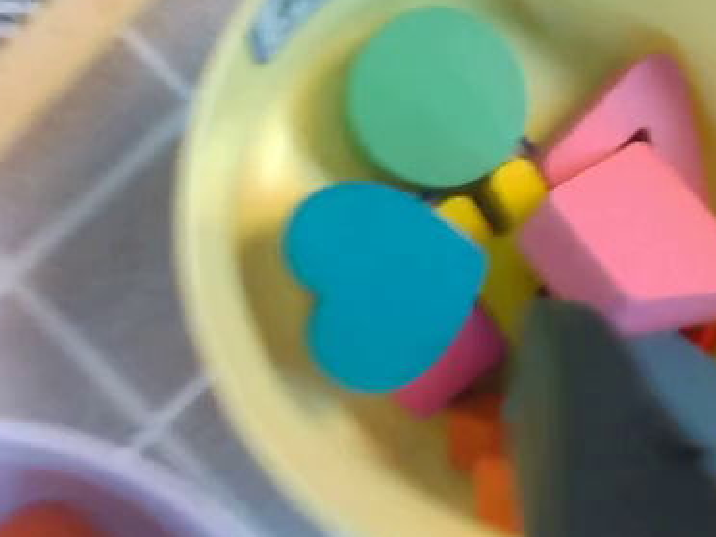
The real-world width of the teal heart near 389,270 is close to thirty-three millimetres.
The segment joining the teal heart near 389,270 and the green disc near 437,83 has a length of thirty-four millimetres.
The physical width of the green disc near 437,83 comes out to thirty-one millimetres.
